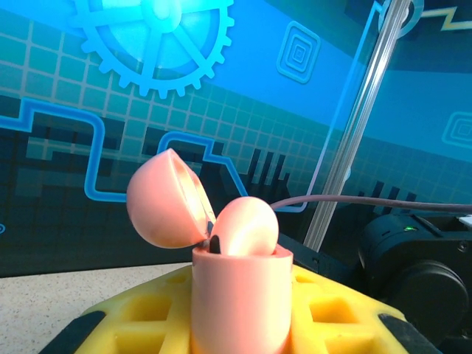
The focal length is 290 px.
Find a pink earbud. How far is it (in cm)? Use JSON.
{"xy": [245, 226], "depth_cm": 6.1}
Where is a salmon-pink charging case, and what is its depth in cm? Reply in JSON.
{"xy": [239, 298], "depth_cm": 5.1}
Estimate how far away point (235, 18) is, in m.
0.558
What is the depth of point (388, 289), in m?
0.164
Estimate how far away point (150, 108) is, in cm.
52.2
